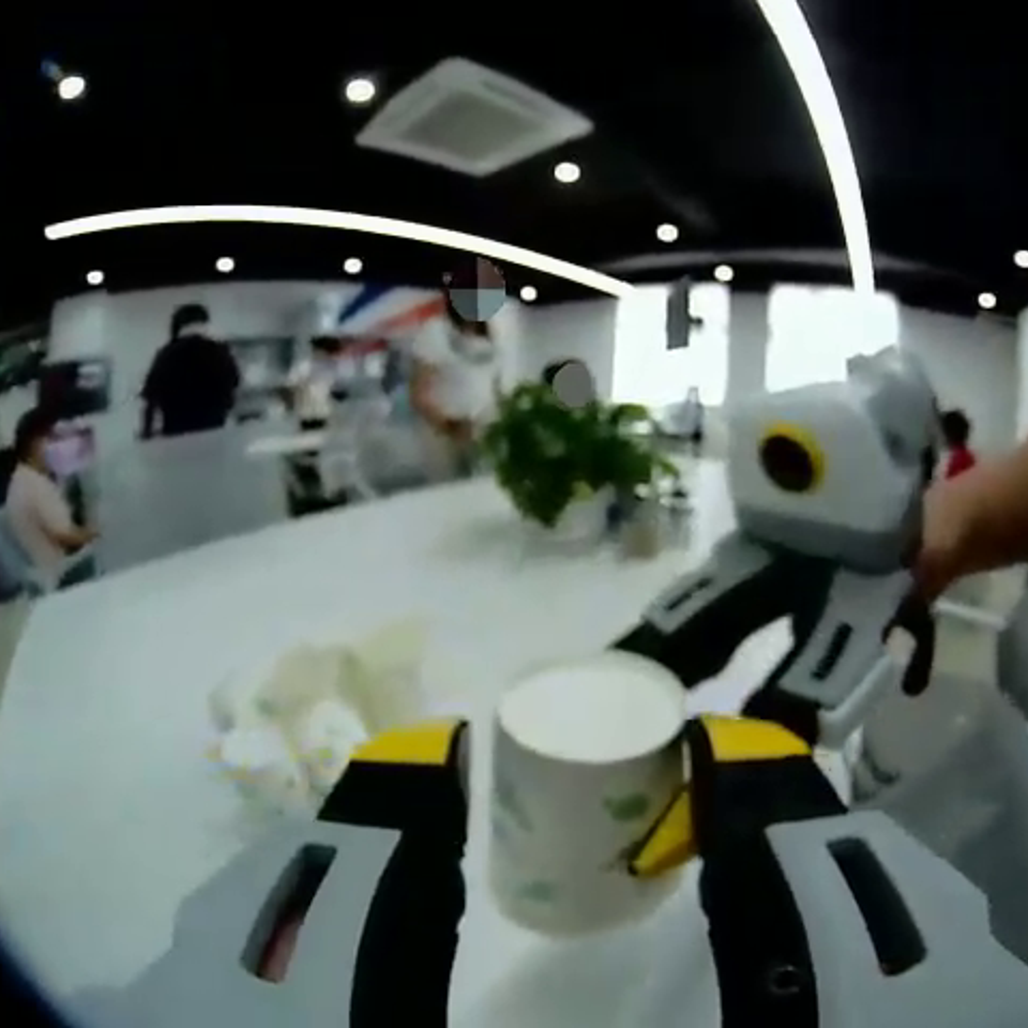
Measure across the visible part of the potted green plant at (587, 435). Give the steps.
Actual span ≈ 30.1 cm
Edges: (496, 475), (646, 411)
Span in the image = √((646 - 496)² + (475 - 411)²) = 163 px
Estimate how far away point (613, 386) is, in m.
6.01
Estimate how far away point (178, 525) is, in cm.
77.4
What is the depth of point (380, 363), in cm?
470.2
